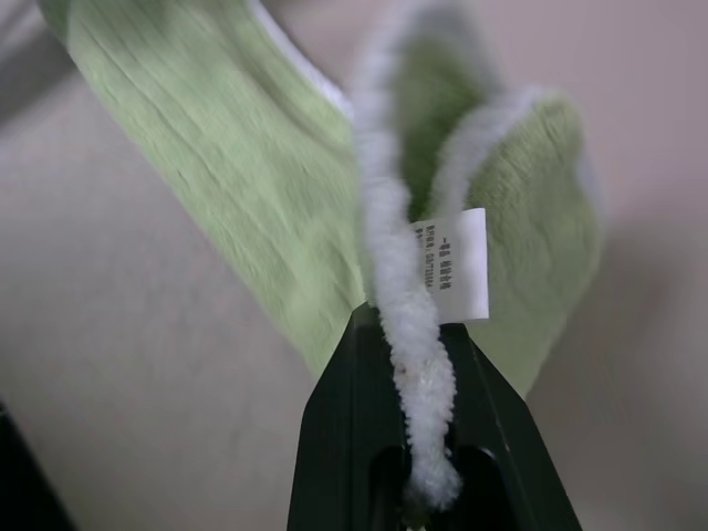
distance from camera to the point at 293,174 (cm) = 21.3
distance to the point at 39,287 minus distance to the point at 352,342 (cm) = 16.8
depth of the point at 450,196 (cm) = 8.6
